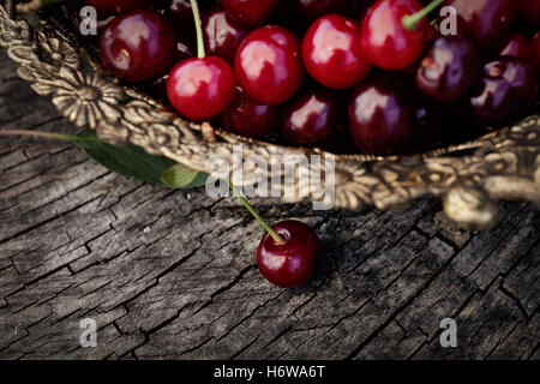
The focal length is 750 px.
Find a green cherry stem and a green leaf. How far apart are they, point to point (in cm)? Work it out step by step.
Green cherry stem: pixel (256, 215), depth ≈ 23.2 cm
Green leaf: pixel (124, 157), depth ≈ 24.3 cm
Difference in the image plane ≈ 4.7 cm
Depth difference = 24.3 - 23.2 = 1.1 cm
Total distance = √(difference in the image plane² + depth difference²) = √(4.7² + 1.1²) = 4.8 cm
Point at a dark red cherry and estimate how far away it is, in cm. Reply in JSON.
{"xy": [269, 65], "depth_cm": 21.1}
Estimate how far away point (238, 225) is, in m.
0.271
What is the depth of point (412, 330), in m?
0.247
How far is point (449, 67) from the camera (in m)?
0.198
